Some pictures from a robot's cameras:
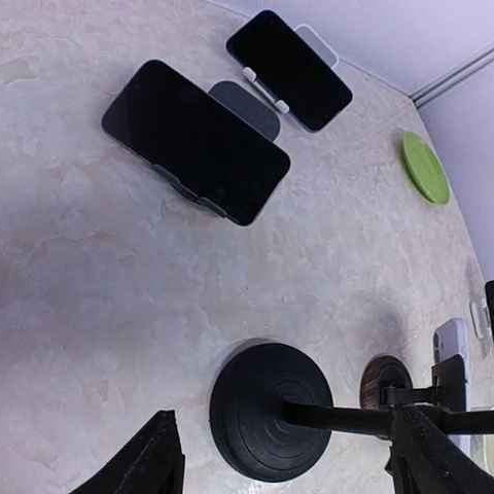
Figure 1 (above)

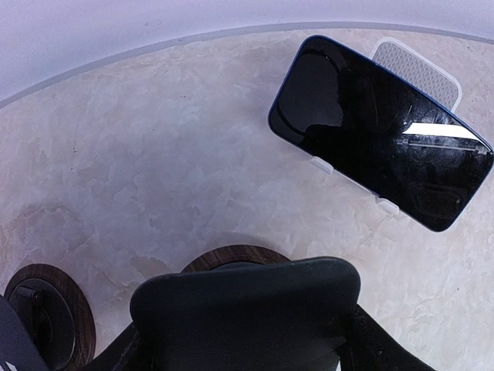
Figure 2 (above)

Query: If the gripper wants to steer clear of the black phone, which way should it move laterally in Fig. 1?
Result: right
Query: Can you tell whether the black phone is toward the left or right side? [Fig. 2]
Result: right
